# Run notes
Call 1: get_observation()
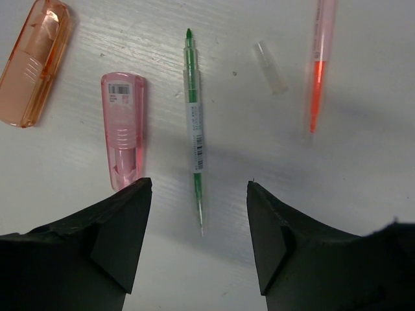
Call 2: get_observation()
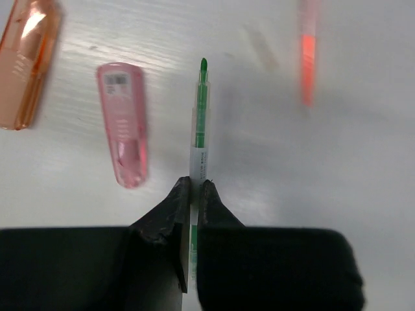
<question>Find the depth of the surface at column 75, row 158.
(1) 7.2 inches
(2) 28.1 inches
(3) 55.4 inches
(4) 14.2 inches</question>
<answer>1</answer>
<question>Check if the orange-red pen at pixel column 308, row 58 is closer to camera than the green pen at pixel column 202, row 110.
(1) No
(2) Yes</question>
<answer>1</answer>
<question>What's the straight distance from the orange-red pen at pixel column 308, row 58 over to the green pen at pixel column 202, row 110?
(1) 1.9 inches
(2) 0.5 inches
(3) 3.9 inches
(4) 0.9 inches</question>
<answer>3</answer>
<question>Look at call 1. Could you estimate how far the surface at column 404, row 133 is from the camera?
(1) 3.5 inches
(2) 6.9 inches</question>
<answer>2</answer>
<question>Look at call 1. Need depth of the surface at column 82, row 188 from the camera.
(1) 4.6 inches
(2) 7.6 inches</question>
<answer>2</answer>
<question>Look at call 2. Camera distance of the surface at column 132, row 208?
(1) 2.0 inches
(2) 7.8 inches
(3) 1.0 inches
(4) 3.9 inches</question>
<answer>2</answer>
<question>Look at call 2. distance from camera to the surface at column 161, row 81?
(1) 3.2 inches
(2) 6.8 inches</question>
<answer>2</answer>
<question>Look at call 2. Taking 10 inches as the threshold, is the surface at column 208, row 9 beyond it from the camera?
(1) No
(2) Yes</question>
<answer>1</answer>
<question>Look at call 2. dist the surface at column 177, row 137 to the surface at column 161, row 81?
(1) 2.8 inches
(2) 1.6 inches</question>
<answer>2</answer>
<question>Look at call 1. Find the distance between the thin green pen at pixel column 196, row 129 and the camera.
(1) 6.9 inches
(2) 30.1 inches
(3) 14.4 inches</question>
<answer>1</answer>
